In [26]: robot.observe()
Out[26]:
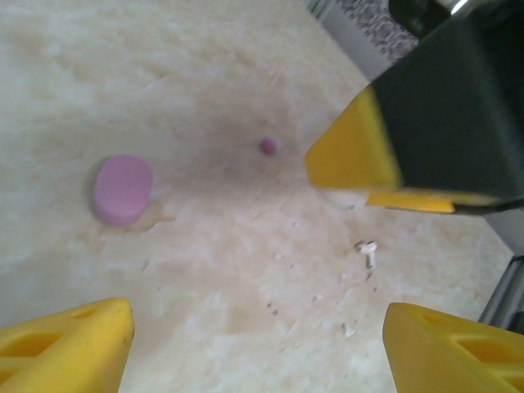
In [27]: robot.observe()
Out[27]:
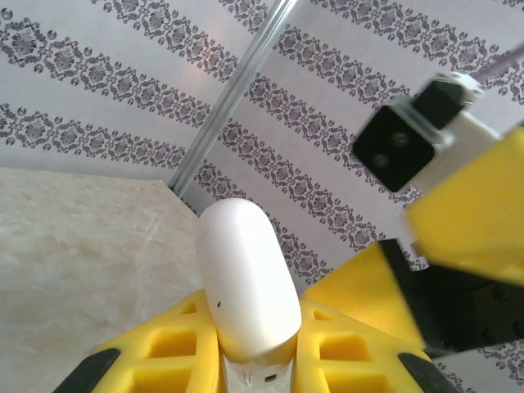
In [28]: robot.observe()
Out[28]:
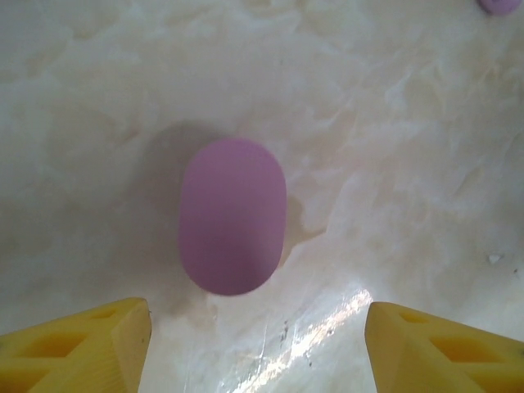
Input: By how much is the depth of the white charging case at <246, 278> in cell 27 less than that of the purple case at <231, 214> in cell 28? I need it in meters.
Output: 0.050 metres
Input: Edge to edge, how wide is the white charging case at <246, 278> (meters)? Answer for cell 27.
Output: ~0.020 metres
